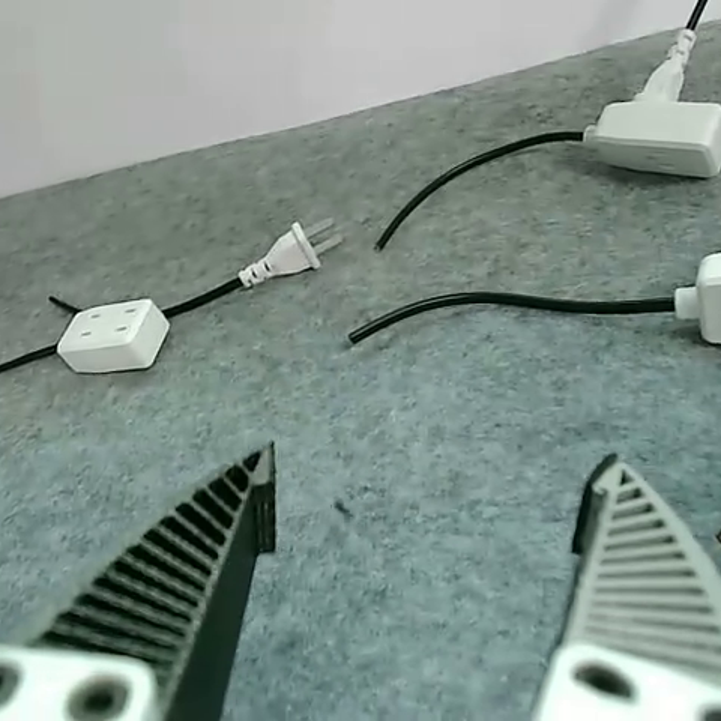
the white socket block @ (119, 337) - width:
0.03m
the white socket block @ (119, 337) measured length:
0.05m
depth of the white socket block @ (119, 337):
0.29m
line length the white socket block @ (119, 337) to the white plug @ (657, 134):
0.24m
